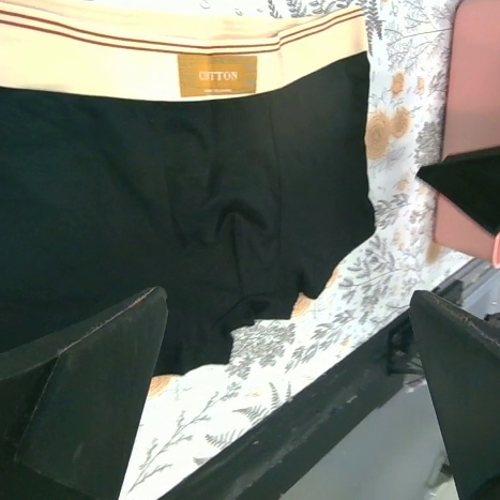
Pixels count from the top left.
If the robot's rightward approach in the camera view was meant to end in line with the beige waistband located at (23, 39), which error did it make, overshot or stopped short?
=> Overshot
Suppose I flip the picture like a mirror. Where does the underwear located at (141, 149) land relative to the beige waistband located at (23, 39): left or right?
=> Left
